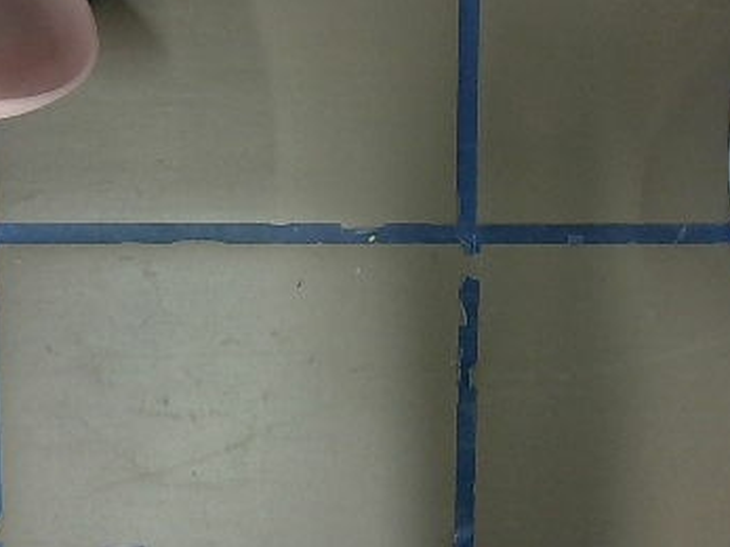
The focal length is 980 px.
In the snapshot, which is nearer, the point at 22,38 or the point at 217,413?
the point at 22,38

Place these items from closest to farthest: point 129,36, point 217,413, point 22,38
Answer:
1. point 22,38
2. point 129,36
3. point 217,413

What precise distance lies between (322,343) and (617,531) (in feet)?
0.59

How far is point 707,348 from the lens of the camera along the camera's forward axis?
49.6cm

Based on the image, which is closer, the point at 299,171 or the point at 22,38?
the point at 22,38

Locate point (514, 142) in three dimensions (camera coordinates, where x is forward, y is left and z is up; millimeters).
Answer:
(476, -73, 65)

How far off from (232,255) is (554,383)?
0.17 m

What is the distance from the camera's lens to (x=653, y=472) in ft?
1.66

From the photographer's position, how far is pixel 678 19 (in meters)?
0.47

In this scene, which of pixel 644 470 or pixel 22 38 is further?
pixel 644 470

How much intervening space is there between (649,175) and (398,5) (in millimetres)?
149

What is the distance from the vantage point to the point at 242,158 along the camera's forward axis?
47.6 cm

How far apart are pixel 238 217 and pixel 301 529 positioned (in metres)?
0.16

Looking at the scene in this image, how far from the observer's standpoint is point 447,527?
51.0 cm

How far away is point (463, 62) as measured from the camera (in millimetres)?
469

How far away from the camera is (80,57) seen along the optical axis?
0.40 meters

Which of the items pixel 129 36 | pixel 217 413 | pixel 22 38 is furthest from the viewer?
pixel 217 413

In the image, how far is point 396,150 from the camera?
476 mm

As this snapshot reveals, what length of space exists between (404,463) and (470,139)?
0.551 feet

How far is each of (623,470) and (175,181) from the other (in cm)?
27.0

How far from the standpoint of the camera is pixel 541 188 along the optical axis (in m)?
0.48

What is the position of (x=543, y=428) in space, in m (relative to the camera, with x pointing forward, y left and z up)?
(0.502, -0.091, -0.078)

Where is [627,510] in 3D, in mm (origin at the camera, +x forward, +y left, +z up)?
(510, -135, -122)
